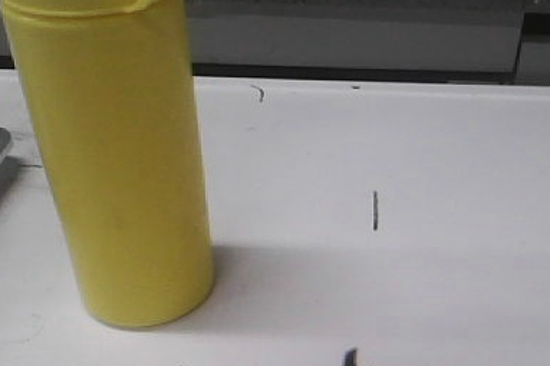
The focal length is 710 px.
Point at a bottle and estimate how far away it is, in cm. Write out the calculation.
Position in the image: (108, 129)
Edges: (33, 130), (196, 100)
Size in the image = sqrt((196 - 33)**2 + (130 - 100)**2) = 166 px
Physical size ~ 6.0 cm
Distance = focal length * physical size / size in the image = 710 * 6.0 / 166 = 25.7 cm
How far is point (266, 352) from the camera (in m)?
0.311
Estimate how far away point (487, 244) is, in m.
0.376
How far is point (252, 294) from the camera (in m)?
0.340
